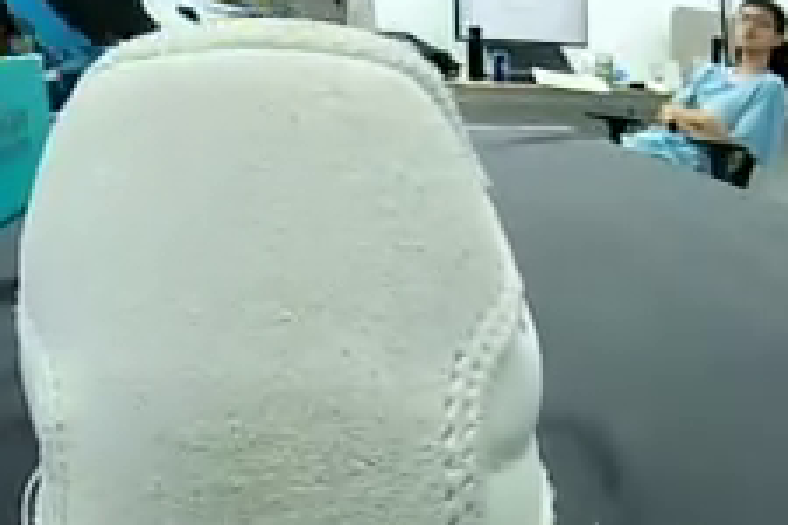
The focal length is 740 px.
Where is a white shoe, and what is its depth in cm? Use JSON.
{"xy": [281, 351], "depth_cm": 7.2}
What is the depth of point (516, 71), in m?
2.668
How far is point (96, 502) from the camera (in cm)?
7.5
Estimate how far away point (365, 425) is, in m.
0.072
